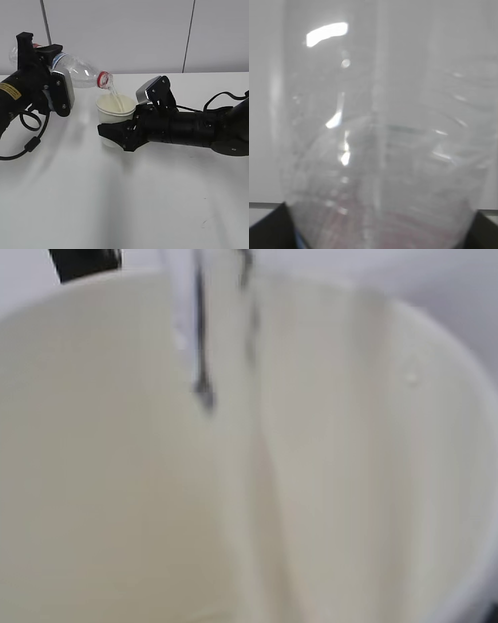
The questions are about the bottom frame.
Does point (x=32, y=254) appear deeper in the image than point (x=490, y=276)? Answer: Yep
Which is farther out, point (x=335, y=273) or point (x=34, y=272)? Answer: Point (x=34, y=272)
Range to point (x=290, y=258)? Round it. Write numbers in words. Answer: Forty-three centimetres
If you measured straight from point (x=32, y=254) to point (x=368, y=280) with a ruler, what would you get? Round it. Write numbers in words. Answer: Twenty-eight centimetres
